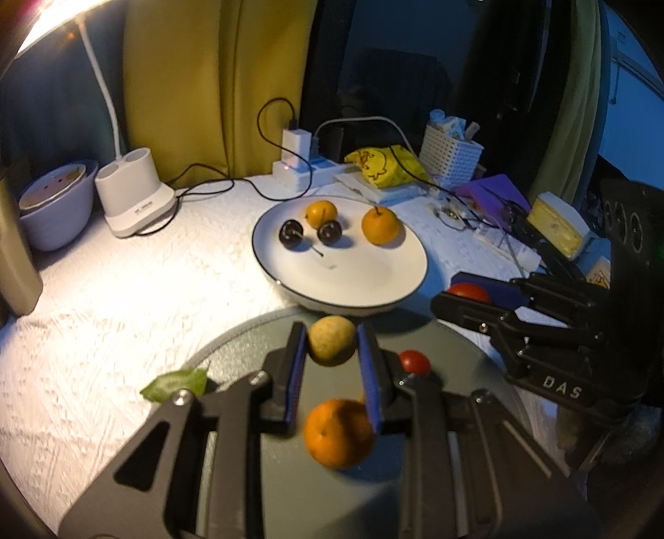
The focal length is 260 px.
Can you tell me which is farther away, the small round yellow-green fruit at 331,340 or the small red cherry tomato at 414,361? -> The small red cherry tomato
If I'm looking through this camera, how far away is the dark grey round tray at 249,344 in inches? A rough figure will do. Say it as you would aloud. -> Seven inches
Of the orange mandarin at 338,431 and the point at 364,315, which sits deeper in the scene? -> The point at 364,315
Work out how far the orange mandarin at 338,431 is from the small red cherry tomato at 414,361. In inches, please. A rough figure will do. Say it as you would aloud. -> Three inches
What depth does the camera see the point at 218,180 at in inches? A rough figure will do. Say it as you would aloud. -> Fourteen inches
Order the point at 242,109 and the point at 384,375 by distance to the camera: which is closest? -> The point at 384,375
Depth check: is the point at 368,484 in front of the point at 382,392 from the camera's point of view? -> No
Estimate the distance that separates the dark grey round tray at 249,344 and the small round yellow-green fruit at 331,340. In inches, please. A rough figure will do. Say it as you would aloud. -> Four inches
